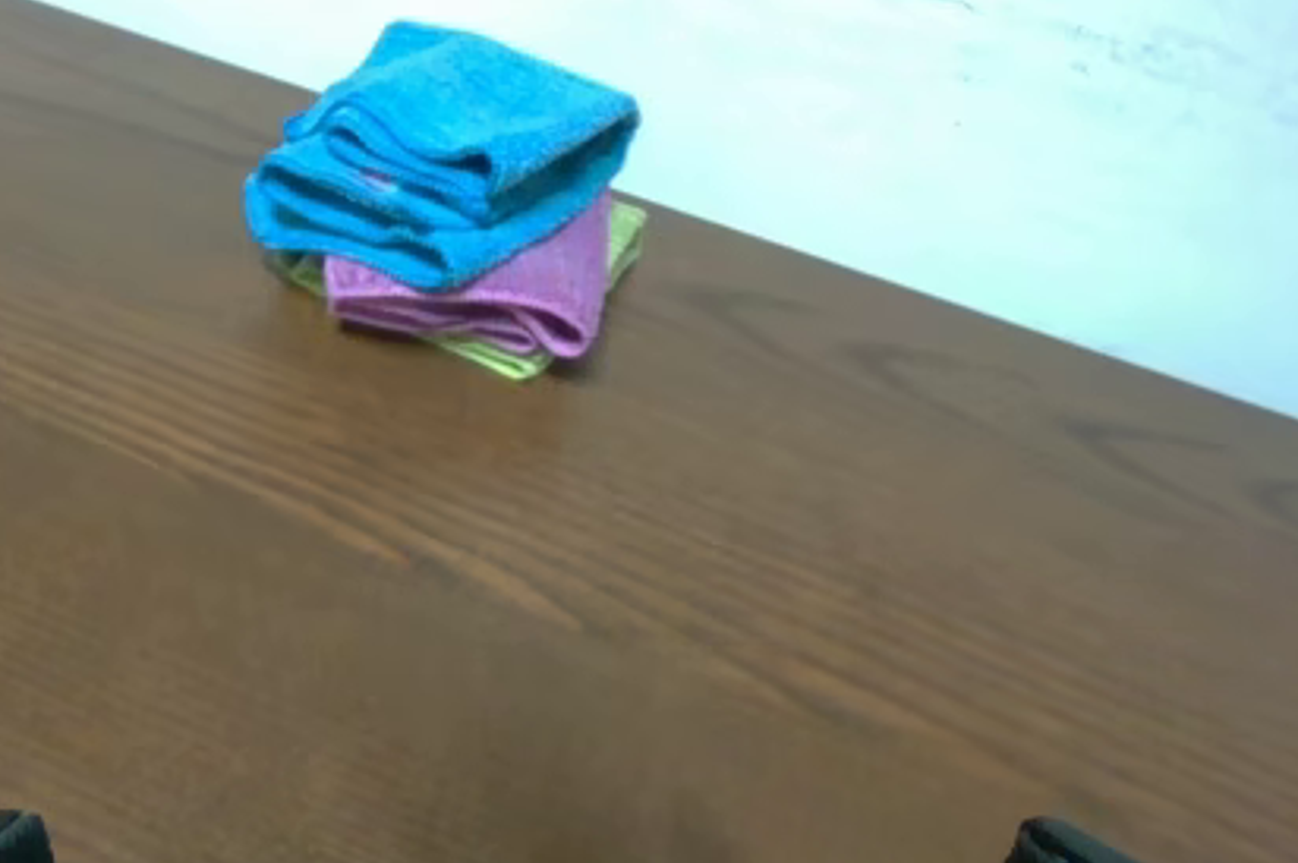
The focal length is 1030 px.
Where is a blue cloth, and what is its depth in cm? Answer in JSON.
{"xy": [458, 146], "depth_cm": 38.3}
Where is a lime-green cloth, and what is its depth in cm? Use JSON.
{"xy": [297, 266], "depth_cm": 43.0}
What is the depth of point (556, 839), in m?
0.268
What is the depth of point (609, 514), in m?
0.374
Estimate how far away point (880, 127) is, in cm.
57.2
